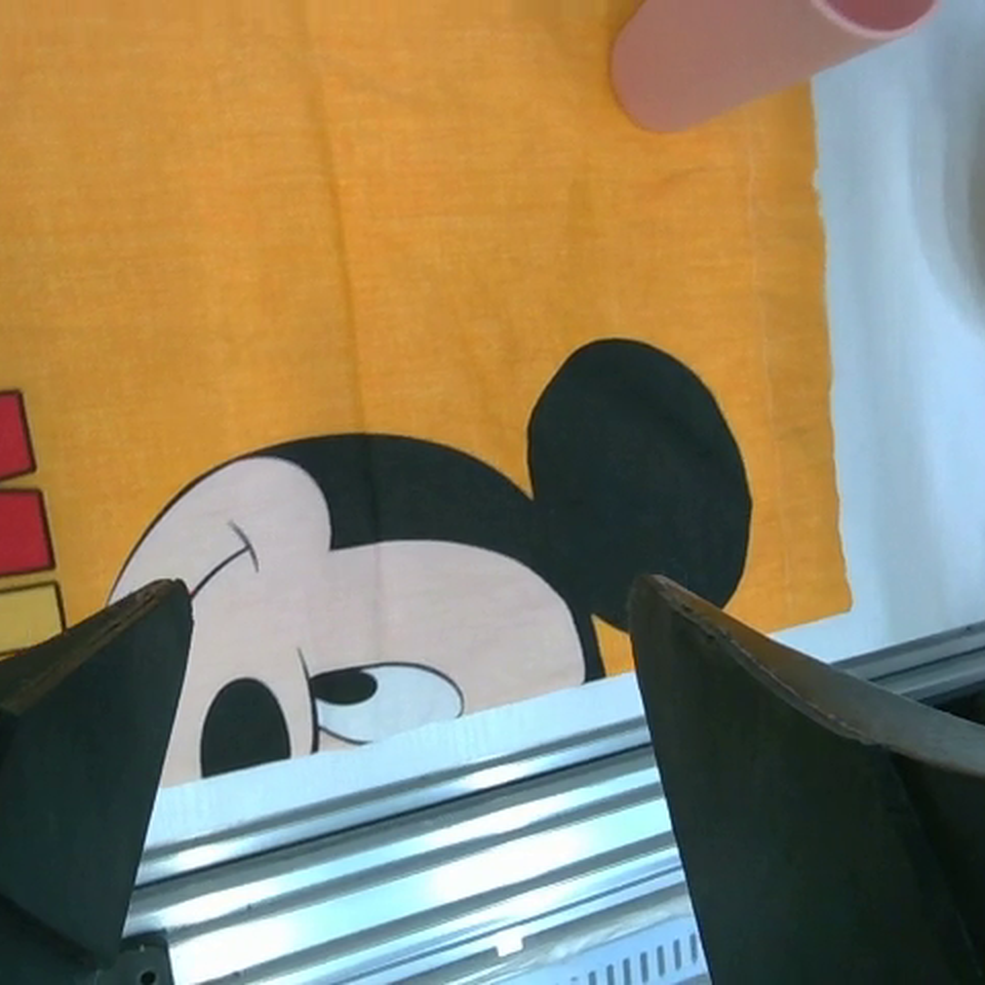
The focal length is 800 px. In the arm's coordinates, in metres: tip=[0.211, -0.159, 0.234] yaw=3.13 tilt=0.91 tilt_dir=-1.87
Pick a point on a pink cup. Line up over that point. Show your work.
Pink cup: at (690, 60)
Where the gripper would land: (244, 532)
Offset right in the picture ≈ 0.191 m
Offset up in the picture ≈ 0.209 m
Picture right, in the arm's axes = (cos(yaw), sin(yaw)) = (cos(3.13), sin(3.13)) = (-1.000, 0.012)
Picture up, in the arm's axes = (-sin(yaw), cos(yaw)) = (-0.012, -1.000)
Move = offset right · picture right + offset up · picture up = 0.191 · (-1.000, 0.012) + 0.209 · (-0.012, -1.000) = (-0.194, -0.207) m
Goal = tip + move = (0.211, -0.159) + (-0.194, -0.207) = (0.017, -0.366) m
Distance to move = √((-0.194)² + (-0.207)²) = 0.284 m
Already lined up (within 0.02 m)? 0.284 ≥ 0.02, so no
